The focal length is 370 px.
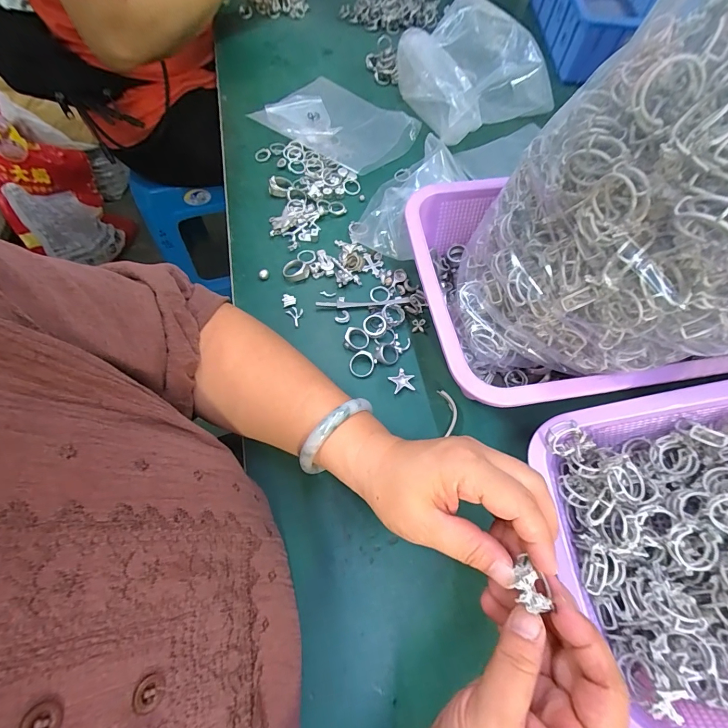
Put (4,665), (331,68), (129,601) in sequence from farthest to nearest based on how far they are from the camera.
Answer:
(331,68) > (129,601) > (4,665)

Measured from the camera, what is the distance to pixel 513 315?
30.2 centimetres

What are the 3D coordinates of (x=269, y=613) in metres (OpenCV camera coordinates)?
(-0.058, 0.153, 0.226)

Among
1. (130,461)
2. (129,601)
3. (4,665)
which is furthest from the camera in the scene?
(130,461)

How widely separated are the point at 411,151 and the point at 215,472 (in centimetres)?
46.8

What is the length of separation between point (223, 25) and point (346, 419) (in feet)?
2.31

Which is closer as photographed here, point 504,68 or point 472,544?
point 472,544

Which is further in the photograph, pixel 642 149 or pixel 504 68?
pixel 504 68

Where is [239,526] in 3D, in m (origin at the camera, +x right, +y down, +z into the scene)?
(-0.075, 0.098, 0.222)

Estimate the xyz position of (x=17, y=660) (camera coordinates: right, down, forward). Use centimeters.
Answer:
(-12.2, 10.4, 13.0)

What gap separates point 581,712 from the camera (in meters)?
0.17

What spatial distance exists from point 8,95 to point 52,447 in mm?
1376

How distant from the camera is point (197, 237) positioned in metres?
1.15

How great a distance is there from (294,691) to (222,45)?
30.05 inches

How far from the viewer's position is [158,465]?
197 mm

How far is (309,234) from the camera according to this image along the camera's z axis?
1.367 ft

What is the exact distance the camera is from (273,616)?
0.749 ft

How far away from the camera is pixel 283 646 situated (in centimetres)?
23.5

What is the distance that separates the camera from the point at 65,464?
161 millimetres

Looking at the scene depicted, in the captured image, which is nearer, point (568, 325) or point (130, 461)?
point (130, 461)

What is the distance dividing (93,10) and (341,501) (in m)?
0.62

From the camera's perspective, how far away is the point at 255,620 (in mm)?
212

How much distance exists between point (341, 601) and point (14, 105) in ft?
4.80
